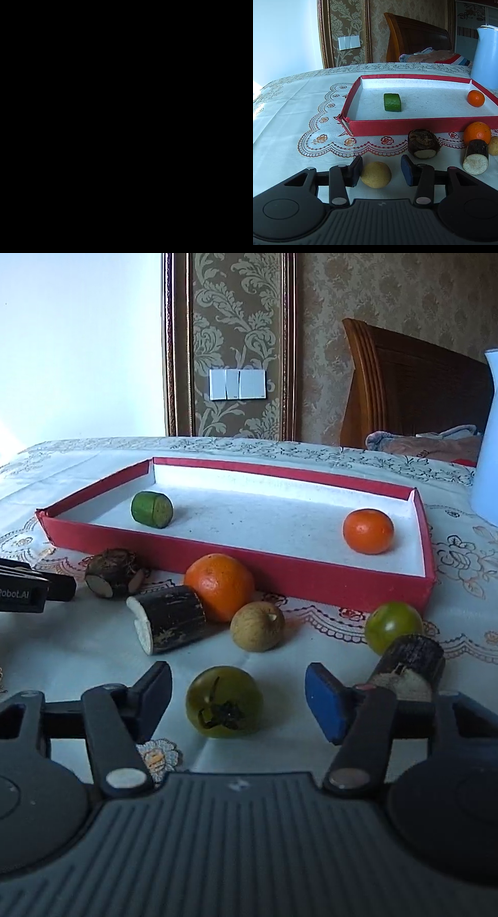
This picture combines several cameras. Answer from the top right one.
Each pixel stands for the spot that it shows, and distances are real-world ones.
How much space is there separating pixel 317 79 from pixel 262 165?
1.215ft

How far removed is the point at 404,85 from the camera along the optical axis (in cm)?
34.7

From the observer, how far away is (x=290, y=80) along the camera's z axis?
1.676 feet

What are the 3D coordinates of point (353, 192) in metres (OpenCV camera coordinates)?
(-0.024, 0.072, 0.136)

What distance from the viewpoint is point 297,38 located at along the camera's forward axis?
2.049 feet

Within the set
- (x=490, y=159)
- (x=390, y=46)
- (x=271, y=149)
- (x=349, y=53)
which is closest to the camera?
(x=490, y=159)

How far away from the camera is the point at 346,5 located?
0.693 metres

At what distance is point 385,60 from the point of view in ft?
4.039

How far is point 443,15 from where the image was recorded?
1859mm

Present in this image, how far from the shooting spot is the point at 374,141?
20.0 centimetres

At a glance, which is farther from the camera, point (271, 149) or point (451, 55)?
point (451, 55)

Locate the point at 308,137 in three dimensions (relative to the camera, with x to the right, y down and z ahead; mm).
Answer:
(-108, 23, 213)

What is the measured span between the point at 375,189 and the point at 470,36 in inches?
152.67

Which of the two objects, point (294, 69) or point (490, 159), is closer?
point (490, 159)

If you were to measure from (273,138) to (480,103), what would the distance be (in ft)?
1.390

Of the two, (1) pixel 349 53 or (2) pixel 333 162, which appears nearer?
(2) pixel 333 162

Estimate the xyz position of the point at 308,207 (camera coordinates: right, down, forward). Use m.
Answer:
(-0.031, 0.038, 0.052)

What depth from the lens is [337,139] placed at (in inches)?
8.11

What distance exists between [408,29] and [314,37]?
3.051ft

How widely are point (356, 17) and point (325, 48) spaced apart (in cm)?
33.0

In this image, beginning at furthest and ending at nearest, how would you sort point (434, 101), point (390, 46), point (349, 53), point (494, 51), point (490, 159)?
point (390, 46)
point (349, 53)
point (494, 51)
point (434, 101)
point (490, 159)

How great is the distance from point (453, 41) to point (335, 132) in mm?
3481

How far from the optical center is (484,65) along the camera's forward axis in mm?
361
